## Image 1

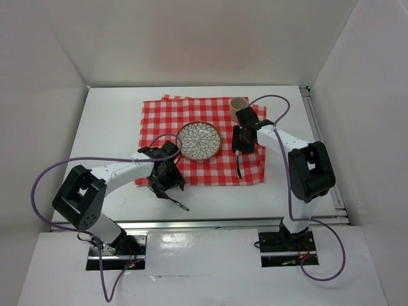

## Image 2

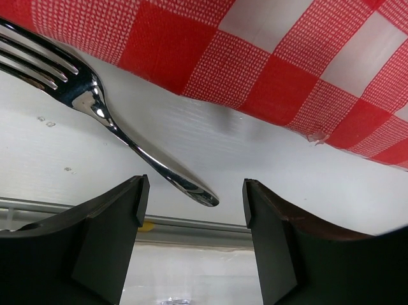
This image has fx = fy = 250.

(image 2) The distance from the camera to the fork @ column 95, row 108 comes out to 13 centimetres.
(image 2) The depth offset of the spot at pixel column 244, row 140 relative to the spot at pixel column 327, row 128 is 3 centimetres.
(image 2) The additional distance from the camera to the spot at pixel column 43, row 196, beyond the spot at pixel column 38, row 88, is 6 centimetres.
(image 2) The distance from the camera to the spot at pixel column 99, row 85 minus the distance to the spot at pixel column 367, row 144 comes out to -3 centimetres.
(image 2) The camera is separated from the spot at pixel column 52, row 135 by 14 centimetres.
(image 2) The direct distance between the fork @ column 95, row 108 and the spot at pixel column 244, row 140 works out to 9 centimetres.
